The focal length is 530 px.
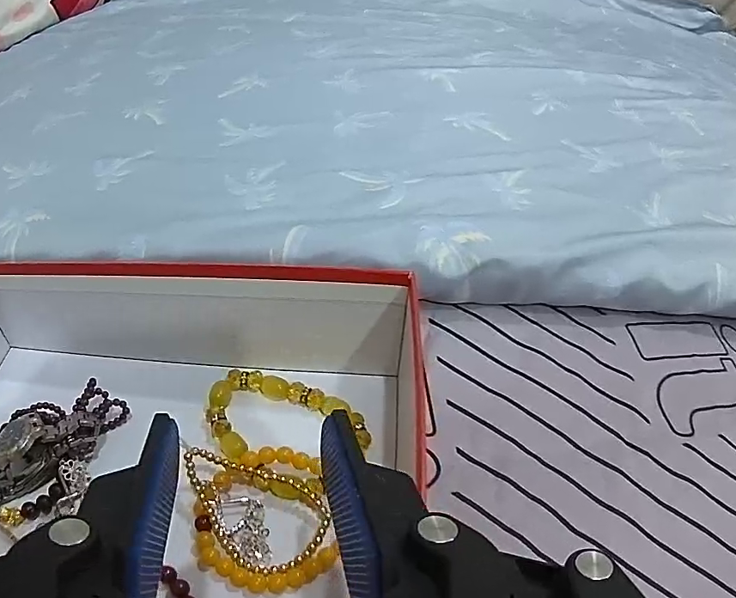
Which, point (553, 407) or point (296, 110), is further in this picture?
point (296, 110)

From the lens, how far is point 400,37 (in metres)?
0.55

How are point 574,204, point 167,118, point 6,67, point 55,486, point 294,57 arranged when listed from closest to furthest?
point 55,486
point 574,204
point 167,118
point 294,57
point 6,67

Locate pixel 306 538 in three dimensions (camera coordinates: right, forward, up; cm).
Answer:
(-2.1, 19.6, -9.5)

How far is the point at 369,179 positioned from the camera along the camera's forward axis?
325 millimetres

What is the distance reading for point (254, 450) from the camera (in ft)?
0.69

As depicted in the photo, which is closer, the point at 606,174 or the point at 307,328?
the point at 307,328

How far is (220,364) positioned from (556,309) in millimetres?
187

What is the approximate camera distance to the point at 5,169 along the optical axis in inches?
13.24

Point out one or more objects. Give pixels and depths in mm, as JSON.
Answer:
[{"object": "silver trinket", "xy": [244, 521], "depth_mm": 197}]

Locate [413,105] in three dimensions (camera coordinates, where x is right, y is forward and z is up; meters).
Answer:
(0.041, 0.409, 0.153)

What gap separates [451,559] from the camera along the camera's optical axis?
73mm

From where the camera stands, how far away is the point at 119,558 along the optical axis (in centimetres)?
6.9

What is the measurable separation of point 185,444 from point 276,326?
68 millimetres

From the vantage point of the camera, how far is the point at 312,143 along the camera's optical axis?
35.8 cm

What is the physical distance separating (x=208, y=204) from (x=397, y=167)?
12.2 centimetres

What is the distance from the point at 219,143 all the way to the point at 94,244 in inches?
5.04

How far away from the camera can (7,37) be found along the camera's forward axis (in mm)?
602
